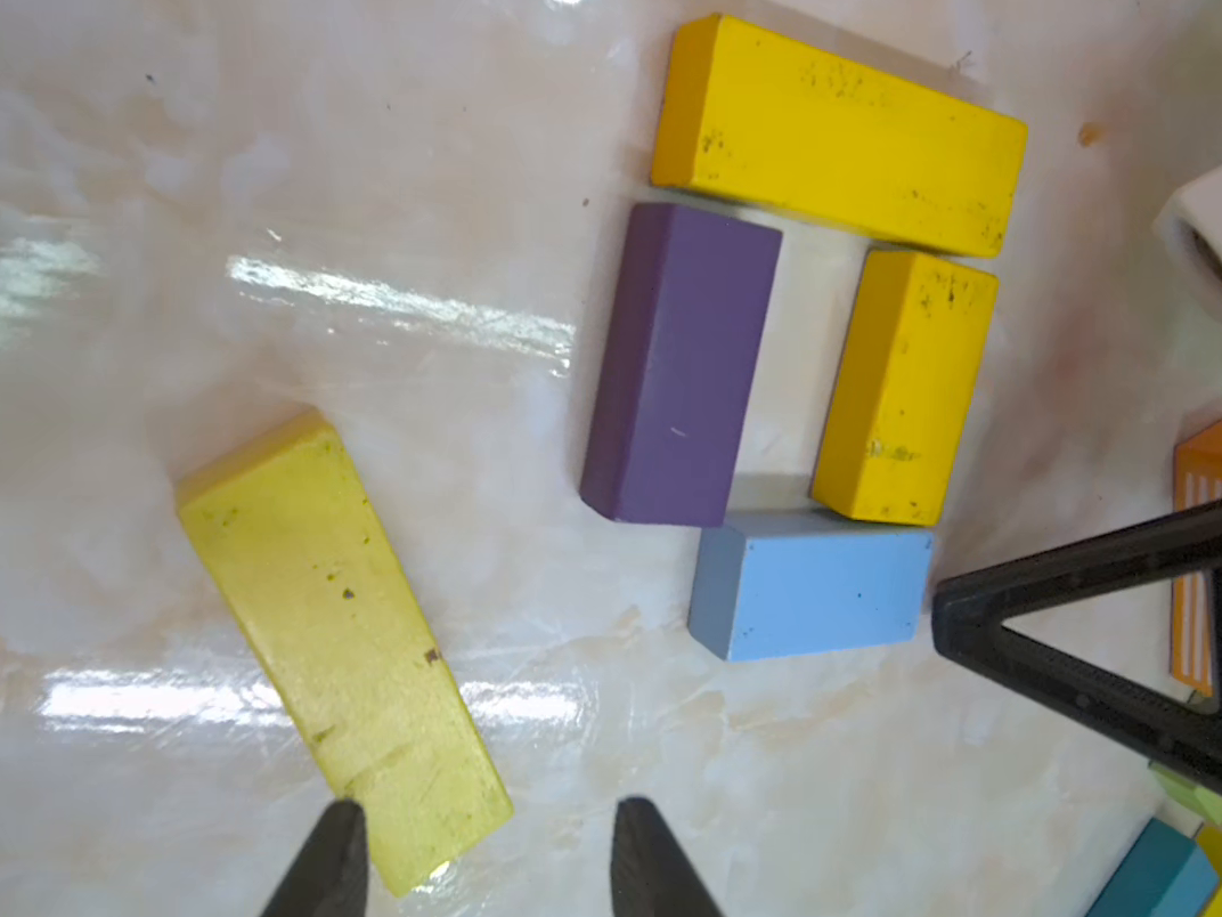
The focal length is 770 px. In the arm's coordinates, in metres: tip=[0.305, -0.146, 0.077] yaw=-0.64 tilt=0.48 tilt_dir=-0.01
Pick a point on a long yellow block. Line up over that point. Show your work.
Long yellow block: pixel (284, 530)
Going straight down, the gripper lands at: (391, 640)
Error right in the picture ≈ -0.018 m
Error up in the picture ≈ 0.023 m
Picture right, in the arm's axes = (cos(yaw), sin(yaw)) = (cos(-0.64), sin(-0.64)) = (0.802, -0.597)
Picture up, in the arm's axes = (-sin(yaw), cos(yaw)) = (0.597, 0.802)
Move = error right · picture right + error up · picture up = -0.018 · (0.802, -0.597) + 0.023 · (0.597, 0.802) = (-0.001, 0.029) m
New position = tip + move = (0.305, -0.146) + (-0.001, 0.029) = (0.304, -0.117) m
Length of the move = √((-0.001)² + 0.029²) = 0.029 m
Lined up already (within 0.02 m)? 0.029 ≥ 0.02, so no
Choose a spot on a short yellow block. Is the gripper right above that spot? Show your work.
Short yellow block: pixel (922, 311)
Going straight down, the gripper lands at: (391, 640)
Error right in the picture ≈ 0.126 m
Error up in the picture ≈ 0.052 m
Picture right, in the arm's axes = (cos(yaw), sin(yaw)) = (cos(-0.64), sin(-0.64)) = (0.802, -0.597)
Picture up, in the arm's axes = (-sin(yaw), cos(yaw)) = (0.597, 0.802)
Move = error right · picture right + error up · picture up = 0.126 · (0.802, -0.597) + 0.052 · (0.597, 0.802) = (0.132, -0.034) m
New position = tip + move = (0.305, -0.146) + (0.132, -0.034) = (0.437, -0.180) m
Length of the move = √(0.132² + (-0.034)²) = 0.136 m
Lined up (within 0.02 m)? 0.136 ≥ 0.02, so no
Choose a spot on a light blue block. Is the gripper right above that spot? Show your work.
Light blue block: pixel (808, 582)
Going straight down, the gripper lands at: (391, 640)
Error right in the picture ≈ 0.097 m
Error up in the picture ≈ -0.005 m (measured in the arm's xy plane; from this camera angle, the point appears above the landing spot)
Picture right, in the arm's axes = (cos(yaw), sin(yaw)) = (cos(-0.64), sin(-0.64)) = (0.802, -0.597)
Picture up, in the arm's axes = (-sin(yaw), cos(yaw)) = (0.597, 0.802)
Move = error right · picture right + error up · picture up = 0.097 · (0.802, -0.597) + (-0.005) · (0.597, 0.802) = (0.075, -0.062) m
New position = tip + move = (0.305, -0.146) + (0.075, -0.062) = (0.380, -0.208) m
Length of the move = √(0.075² + (-0.062)²) = 0.097 m
Lined up (within 0.02 m)? 0.097 ≥ 0.02, so no
